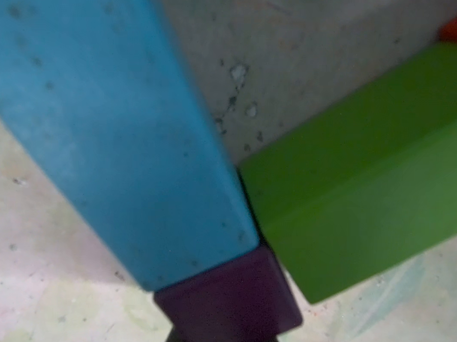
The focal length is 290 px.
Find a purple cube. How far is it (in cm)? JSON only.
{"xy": [228, 308], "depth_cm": 6.8}
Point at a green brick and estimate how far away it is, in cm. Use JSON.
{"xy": [437, 147], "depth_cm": 5.7}
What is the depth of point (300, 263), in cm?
6.6
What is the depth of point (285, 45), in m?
0.071
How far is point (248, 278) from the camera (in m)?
0.064
